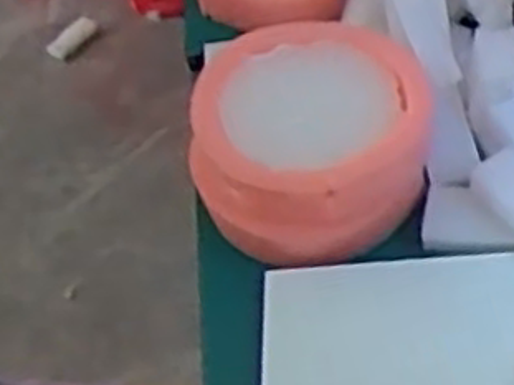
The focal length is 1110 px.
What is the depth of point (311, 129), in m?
0.477
